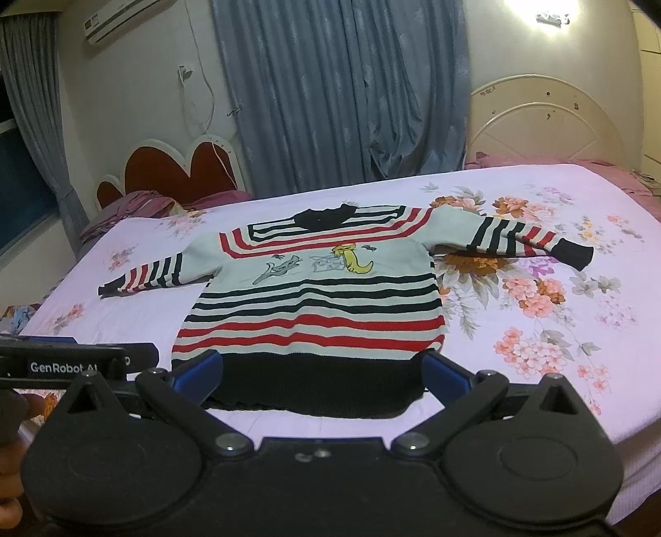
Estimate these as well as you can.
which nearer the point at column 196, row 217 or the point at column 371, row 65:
The point at column 196, row 217.
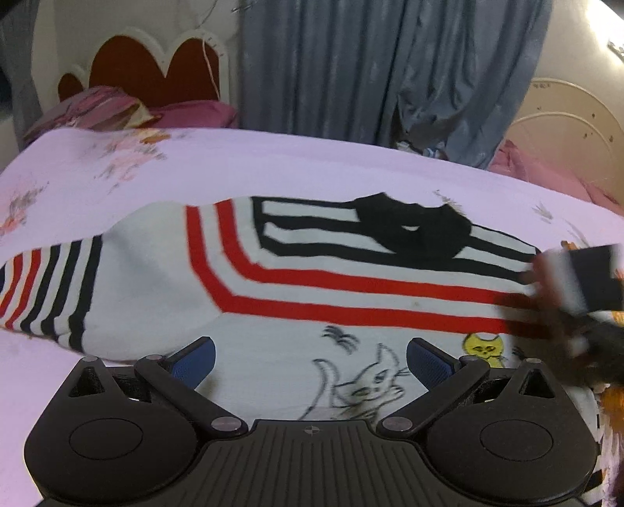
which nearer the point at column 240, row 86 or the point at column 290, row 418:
The point at column 290, row 418.
